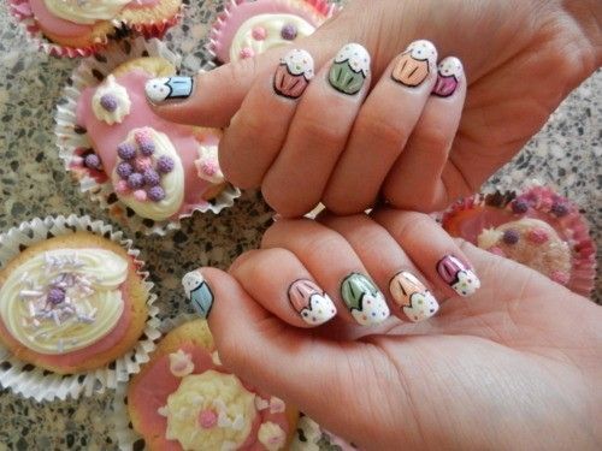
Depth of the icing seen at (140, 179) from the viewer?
38.4 centimeters
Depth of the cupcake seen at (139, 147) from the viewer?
38.7 centimeters
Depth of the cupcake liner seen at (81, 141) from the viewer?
39.9 centimeters
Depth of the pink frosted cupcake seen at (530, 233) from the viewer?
39.6 centimeters
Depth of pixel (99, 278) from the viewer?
37.9 centimeters
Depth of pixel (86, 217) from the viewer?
39.1 centimeters
